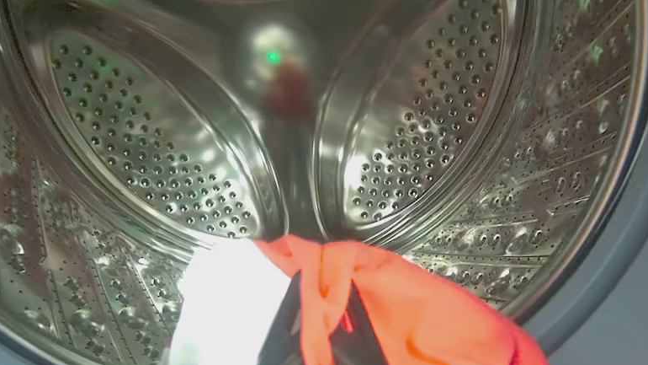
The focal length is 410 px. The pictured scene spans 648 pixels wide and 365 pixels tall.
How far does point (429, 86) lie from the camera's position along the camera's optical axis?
1.524ft

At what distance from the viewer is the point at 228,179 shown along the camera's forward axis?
47.4 cm

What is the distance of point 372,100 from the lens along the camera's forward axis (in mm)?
457

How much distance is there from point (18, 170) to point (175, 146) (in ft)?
0.48

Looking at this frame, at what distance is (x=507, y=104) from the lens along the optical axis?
44.1cm

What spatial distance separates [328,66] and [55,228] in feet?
1.00

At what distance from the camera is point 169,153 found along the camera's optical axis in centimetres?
45.7

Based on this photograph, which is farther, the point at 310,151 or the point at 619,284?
the point at 310,151

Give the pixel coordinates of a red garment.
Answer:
(456, 356)

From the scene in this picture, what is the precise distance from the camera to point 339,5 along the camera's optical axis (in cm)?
40.1

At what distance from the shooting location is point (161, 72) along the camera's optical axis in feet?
1.38

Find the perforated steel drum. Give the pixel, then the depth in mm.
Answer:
[143, 130], 441 mm

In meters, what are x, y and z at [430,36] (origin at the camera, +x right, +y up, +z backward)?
(0.108, 0.147, -0.440)

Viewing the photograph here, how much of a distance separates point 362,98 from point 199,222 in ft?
0.78

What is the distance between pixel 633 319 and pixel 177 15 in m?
0.41

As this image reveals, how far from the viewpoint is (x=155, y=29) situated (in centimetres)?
40.5

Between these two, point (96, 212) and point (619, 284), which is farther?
point (96, 212)

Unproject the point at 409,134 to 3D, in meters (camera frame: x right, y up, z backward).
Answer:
(0.099, 0.055, -0.488)
